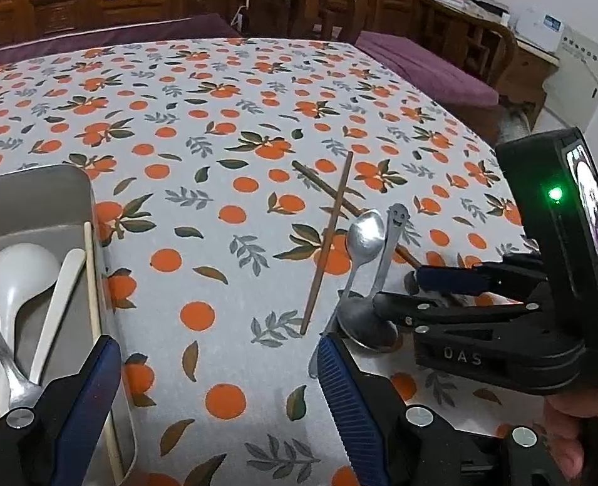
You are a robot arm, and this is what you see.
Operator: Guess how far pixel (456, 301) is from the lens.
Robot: 27.4 cm
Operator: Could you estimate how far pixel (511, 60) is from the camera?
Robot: 106.4 cm
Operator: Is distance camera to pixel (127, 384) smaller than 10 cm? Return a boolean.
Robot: false
